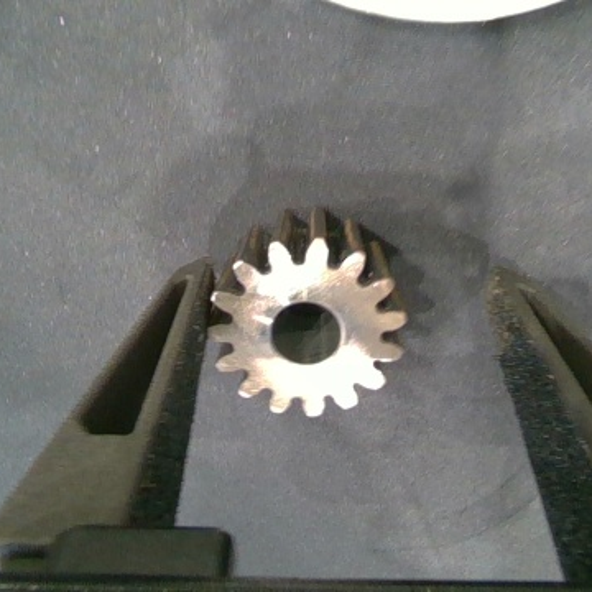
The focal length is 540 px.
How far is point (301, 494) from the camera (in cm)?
16.3
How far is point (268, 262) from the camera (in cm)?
11.4
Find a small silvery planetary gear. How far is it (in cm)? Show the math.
Location: (308, 298)
Edges: (212, 335), (394, 292)
Size in pixels = sqrt((394 - 212)**2 + (335 - 292)**2) = 187 px
Actual size ~ 3.9 cm
Depth = focal length * actual size / size in pixels = 540 * 3.9 / 187 = 11.3 cm
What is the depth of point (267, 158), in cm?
12.2
